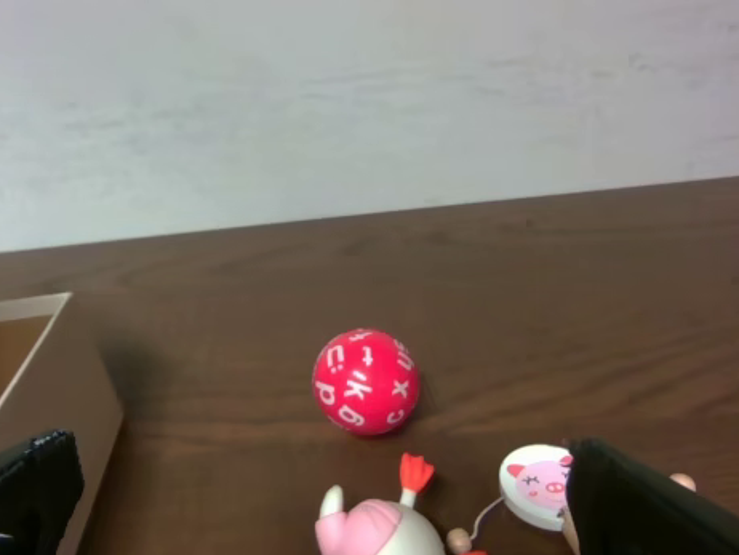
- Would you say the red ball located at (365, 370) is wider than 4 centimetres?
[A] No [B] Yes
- B
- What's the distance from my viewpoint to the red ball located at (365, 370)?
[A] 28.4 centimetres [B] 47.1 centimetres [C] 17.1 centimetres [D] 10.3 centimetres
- A
